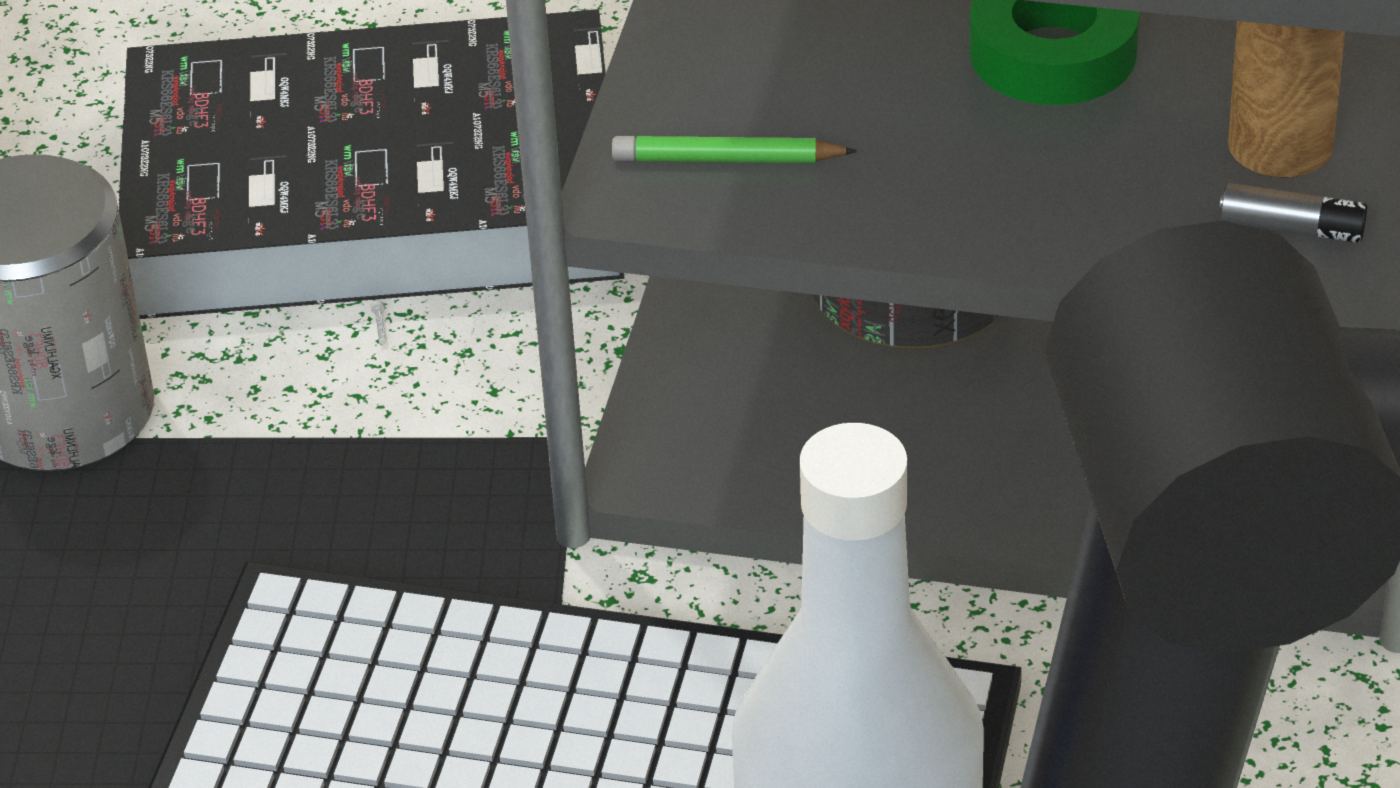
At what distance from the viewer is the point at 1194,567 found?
2.692ft

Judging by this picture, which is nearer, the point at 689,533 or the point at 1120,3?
the point at 1120,3

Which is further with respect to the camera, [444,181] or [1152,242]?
[444,181]

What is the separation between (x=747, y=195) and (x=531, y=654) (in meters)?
0.19

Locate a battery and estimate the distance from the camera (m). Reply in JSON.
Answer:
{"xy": [1293, 212], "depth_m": 1.302}

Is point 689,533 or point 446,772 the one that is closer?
point 446,772

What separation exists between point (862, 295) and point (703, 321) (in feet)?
0.63

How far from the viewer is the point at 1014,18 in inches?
54.73

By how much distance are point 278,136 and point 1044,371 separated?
13.68 inches

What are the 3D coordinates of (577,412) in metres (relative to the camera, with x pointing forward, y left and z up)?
(1.385, 0.046, -0.007)

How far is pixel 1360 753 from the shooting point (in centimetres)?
133.9

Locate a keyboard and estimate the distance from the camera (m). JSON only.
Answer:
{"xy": [475, 692], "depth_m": 1.354}

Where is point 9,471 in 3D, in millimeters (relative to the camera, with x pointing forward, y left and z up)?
(1473, 277, -31)

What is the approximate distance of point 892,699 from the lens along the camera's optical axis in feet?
3.51

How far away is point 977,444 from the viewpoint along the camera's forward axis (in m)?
1.44

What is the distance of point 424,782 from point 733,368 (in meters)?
0.24

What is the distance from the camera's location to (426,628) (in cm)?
137.9

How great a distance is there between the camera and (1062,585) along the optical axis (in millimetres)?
1396

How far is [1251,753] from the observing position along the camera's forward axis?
1.34 m
